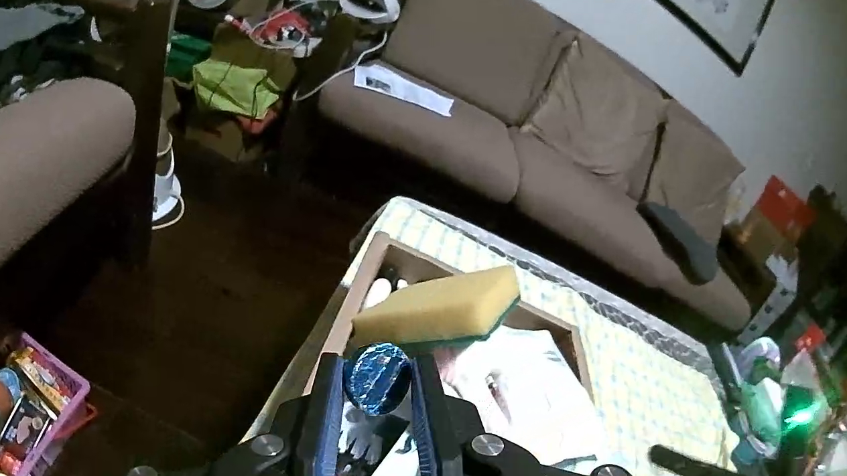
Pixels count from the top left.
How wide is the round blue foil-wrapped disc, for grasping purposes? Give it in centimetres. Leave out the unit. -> 2.0
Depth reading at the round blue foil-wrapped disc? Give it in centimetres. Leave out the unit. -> 11.8
